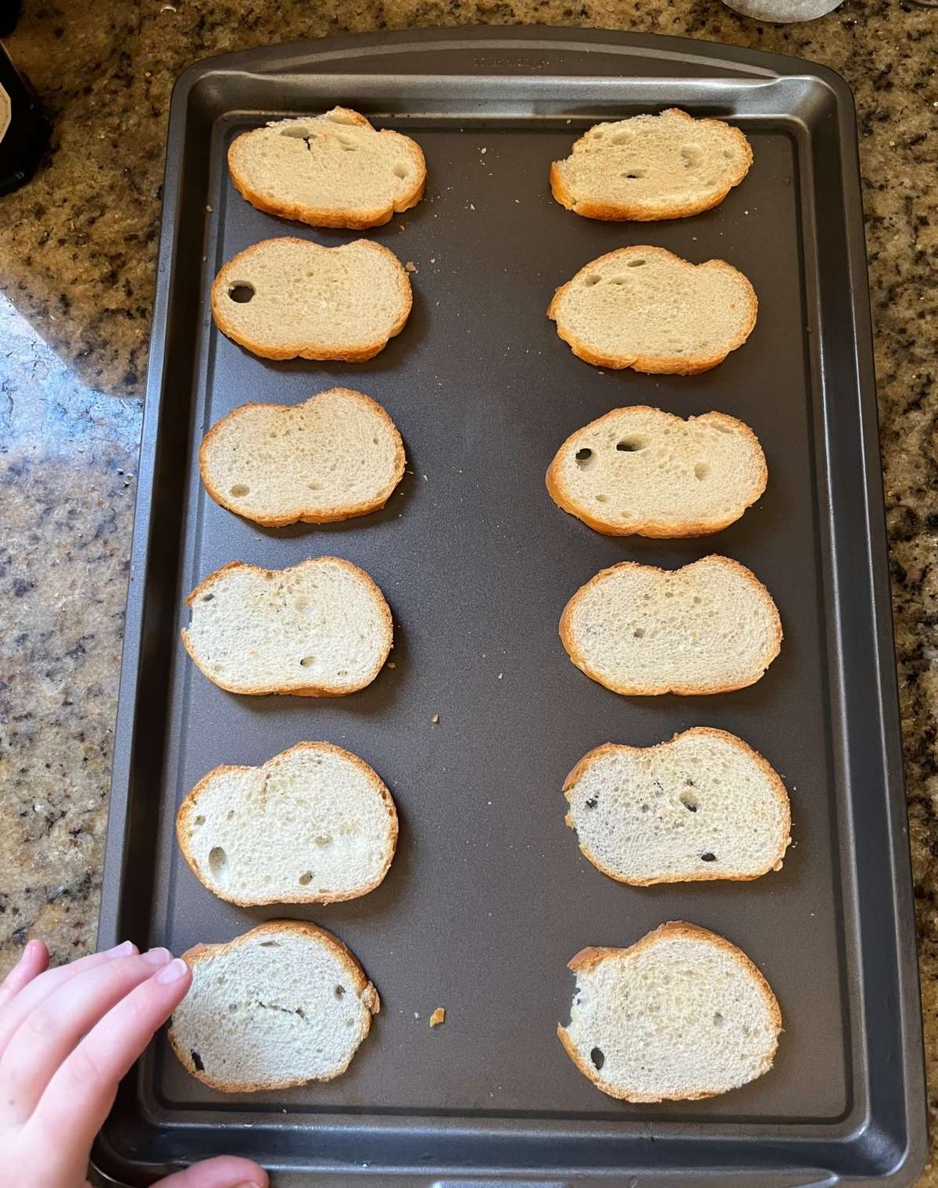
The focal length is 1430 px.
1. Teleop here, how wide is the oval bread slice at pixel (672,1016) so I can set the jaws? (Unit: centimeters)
About 9.3 centimeters across.
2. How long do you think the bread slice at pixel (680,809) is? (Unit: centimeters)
Estimated 9.4 centimeters.
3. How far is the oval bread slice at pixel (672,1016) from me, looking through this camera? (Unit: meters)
Approximately 0.600 meters.
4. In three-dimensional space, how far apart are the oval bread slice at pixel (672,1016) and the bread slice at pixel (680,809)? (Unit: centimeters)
The distance is about 8.6 centimeters.
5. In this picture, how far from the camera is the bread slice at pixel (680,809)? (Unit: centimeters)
It's about 61.8 centimeters away.
